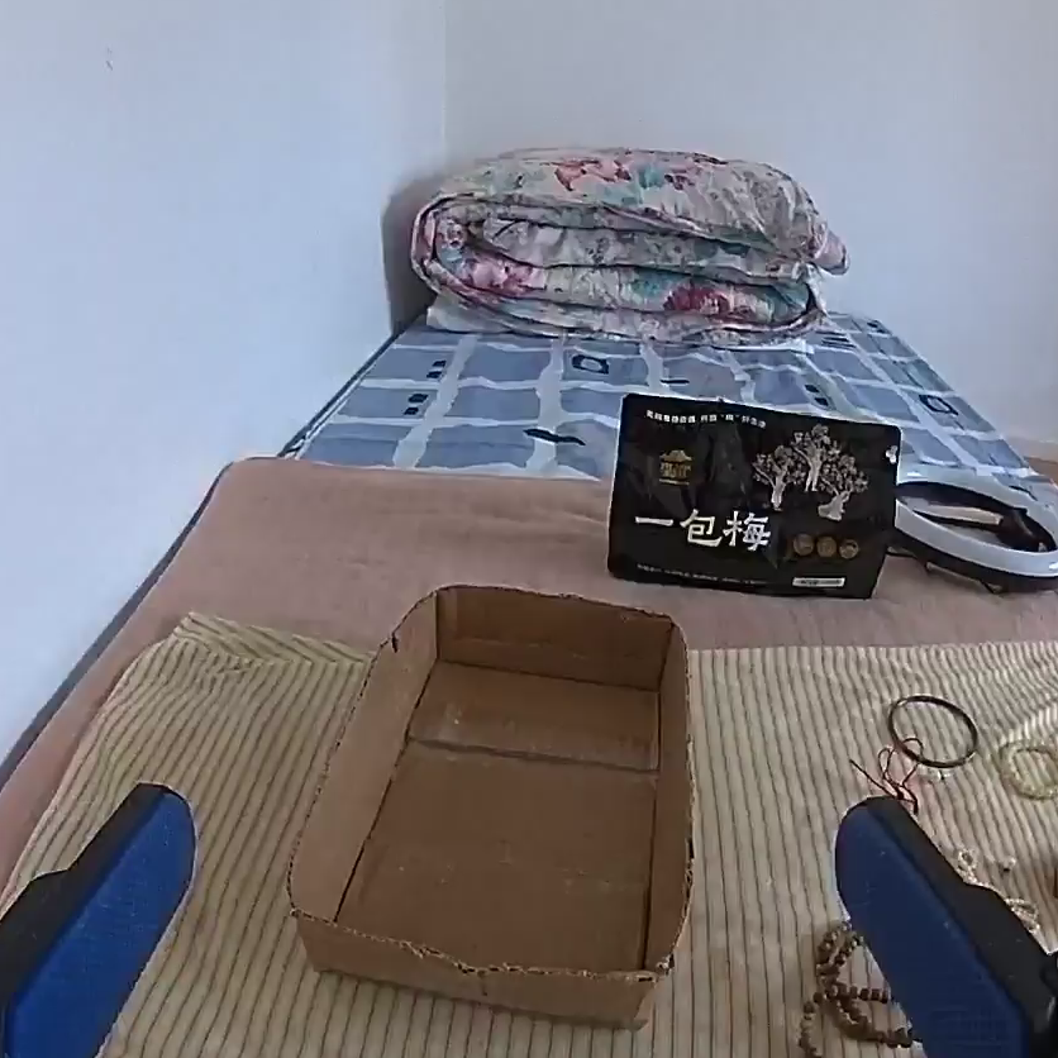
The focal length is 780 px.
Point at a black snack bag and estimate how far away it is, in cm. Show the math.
Position in the image: (758, 500)
Opposite edges: (744, 589), (764, 408)
Span in pixels = √((764 − 744)² + (589 − 408)²) = 182 px
Real span ≈ 14.8 cm
Depth = focal length × real span ÷ span in pixels = 780 × 14.8 ÷ 182 = 63.4 cm
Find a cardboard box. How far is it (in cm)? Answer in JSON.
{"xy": [499, 825], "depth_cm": 41.9}
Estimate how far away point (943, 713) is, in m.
0.495
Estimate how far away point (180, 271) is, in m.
0.622
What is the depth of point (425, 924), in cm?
36.2
